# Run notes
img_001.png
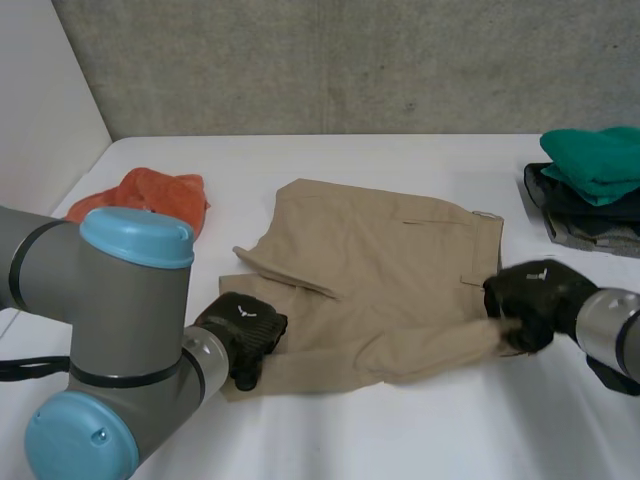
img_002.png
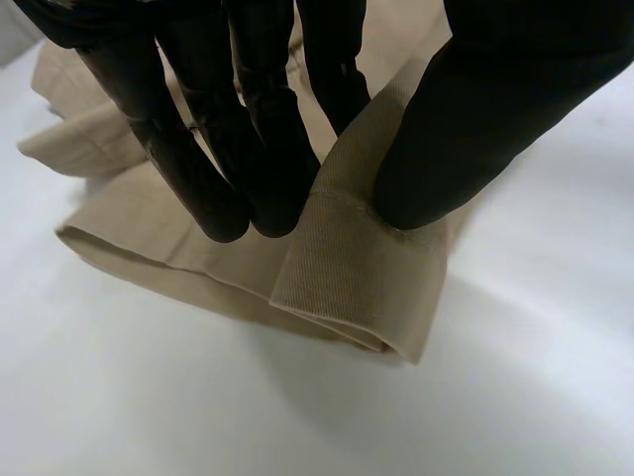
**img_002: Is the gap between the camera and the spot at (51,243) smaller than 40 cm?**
yep

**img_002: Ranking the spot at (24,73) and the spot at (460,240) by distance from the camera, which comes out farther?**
spot at (24,73)

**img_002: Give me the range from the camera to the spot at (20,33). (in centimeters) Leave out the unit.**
56.1

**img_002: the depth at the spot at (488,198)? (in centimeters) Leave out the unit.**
21.3

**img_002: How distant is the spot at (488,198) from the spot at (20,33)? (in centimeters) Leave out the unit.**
68.9

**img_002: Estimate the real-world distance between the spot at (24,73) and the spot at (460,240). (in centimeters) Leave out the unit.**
55.9

